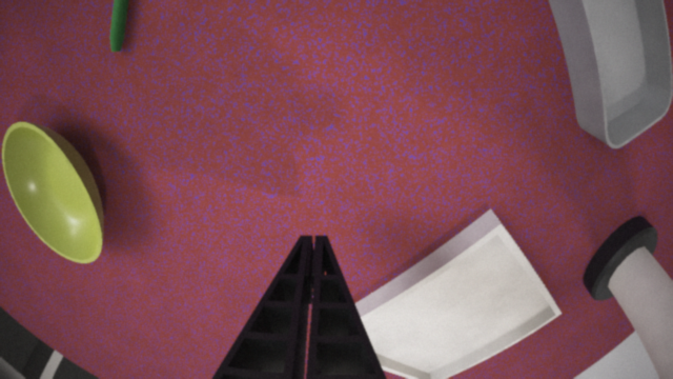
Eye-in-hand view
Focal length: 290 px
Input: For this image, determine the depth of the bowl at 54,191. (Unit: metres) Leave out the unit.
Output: 0.147
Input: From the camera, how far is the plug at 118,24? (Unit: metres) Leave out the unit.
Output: 0.096
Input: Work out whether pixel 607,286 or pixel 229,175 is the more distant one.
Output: pixel 607,286
